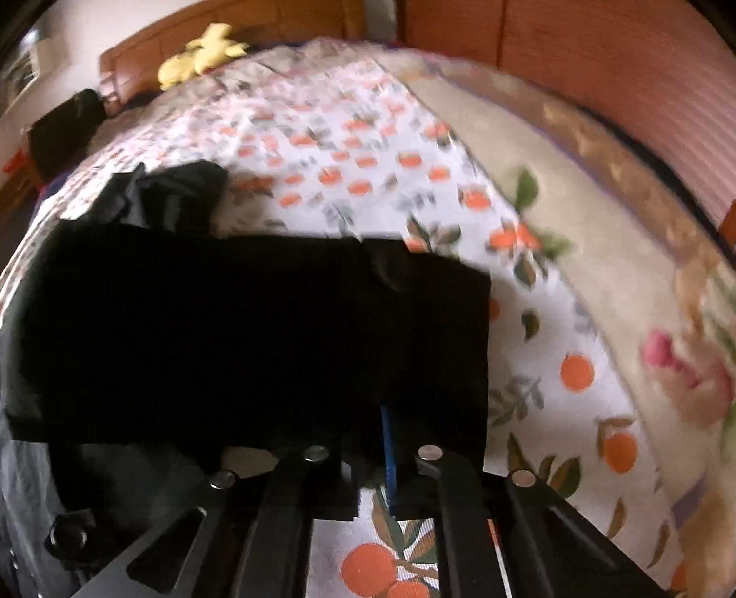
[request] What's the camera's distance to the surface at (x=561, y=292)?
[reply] I'd estimate 154mm.
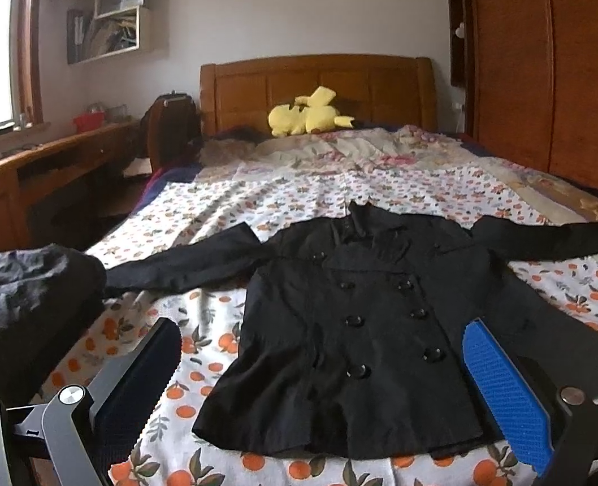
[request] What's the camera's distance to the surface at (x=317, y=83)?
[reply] I'd estimate 1983mm.
